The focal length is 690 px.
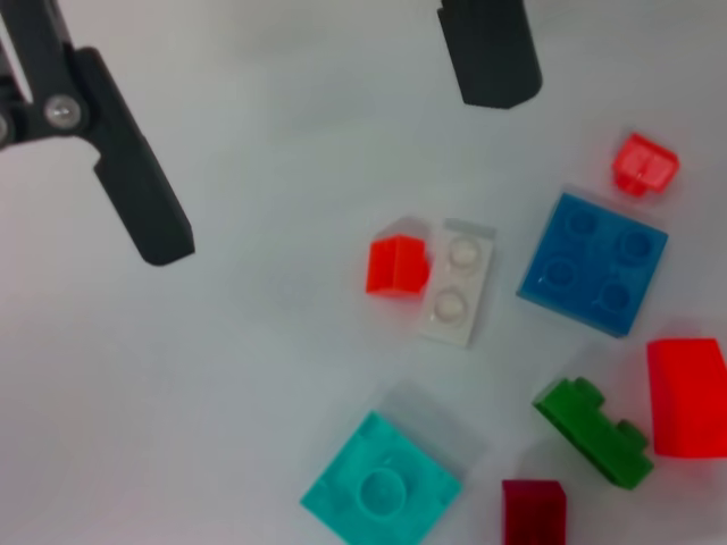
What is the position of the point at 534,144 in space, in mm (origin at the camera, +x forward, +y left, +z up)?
(207, -49, 40)

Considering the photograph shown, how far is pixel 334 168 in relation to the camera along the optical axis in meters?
0.211

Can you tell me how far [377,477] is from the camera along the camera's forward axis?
0.608ft

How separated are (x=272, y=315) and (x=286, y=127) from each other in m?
0.059

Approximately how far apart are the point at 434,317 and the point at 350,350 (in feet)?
0.087

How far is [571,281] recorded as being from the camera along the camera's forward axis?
0.622ft

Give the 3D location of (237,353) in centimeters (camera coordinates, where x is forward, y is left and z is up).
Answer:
(20.3, 3.9, -2.3)

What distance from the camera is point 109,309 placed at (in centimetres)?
20.8

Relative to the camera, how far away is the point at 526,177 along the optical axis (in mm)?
206

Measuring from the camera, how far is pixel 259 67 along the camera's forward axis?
218mm

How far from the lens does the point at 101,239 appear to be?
21.2cm

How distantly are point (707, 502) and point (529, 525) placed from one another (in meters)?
0.050

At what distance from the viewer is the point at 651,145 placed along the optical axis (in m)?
0.196

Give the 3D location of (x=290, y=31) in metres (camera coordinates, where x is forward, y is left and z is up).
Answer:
(0.219, 0.025, 0.078)

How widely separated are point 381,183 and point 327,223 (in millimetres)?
20

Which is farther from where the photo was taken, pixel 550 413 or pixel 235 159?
pixel 235 159

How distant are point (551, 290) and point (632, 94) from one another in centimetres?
6.7

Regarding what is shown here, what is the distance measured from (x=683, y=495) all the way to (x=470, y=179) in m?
0.106

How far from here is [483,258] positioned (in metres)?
0.199

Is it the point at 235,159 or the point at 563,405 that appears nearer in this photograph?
the point at 563,405
